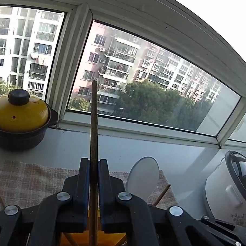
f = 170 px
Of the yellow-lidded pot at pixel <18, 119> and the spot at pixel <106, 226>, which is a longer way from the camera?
The yellow-lidded pot at pixel <18, 119> is further.
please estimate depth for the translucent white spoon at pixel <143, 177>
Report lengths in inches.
5.8 in.
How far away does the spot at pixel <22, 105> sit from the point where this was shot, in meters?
It's 0.304 m away.
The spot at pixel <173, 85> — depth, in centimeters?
56.8 cm or so.
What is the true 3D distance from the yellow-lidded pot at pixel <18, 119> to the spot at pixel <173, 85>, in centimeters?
Close to 49.9 cm.
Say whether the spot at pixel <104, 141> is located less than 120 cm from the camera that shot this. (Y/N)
Y
